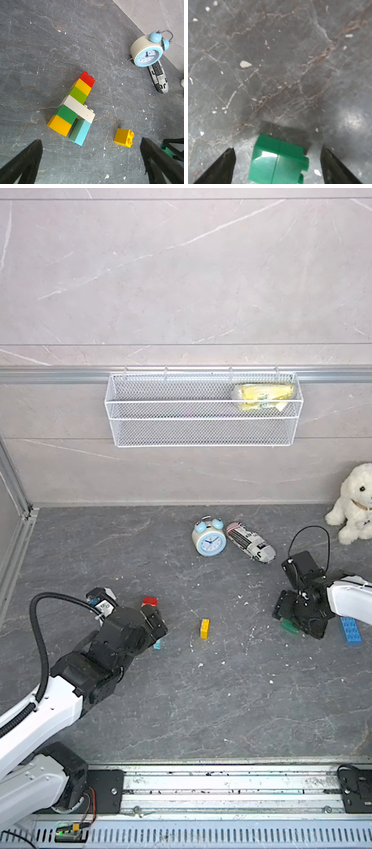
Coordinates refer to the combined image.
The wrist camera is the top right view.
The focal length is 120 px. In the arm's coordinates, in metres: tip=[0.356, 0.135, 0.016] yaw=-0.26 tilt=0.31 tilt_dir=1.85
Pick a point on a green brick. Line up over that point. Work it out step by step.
Green brick: at (277, 163)
Where the gripper would land: (279, 153)
Offset right in the image ≈ -0.001 m
Offset up in the image ≈ -0.002 m
Image right, in the arm's axes = (cos(yaw), sin(yaw)) = (cos(-0.26), sin(-0.26)) = (0.966, -0.257)
Image up, in the arm's axes = (-sin(yaw), cos(yaw)) = (0.257, 0.966)
Move = offset right × image right + offset up × image up = -0.001 × (0.966, -0.257) + (-0.002) × (0.257, 0.966) = (-0.001, -0.002) m
Target = tip + move = (0.356, 0.135) + (-0.001, -0.002) = (0.355, 0.133) m
Distance to move = √((-0.001)² + (-0.002)²) = 0.002 m
Already lined up (within 0.02 m)? 0.002 < 0.02, so yes
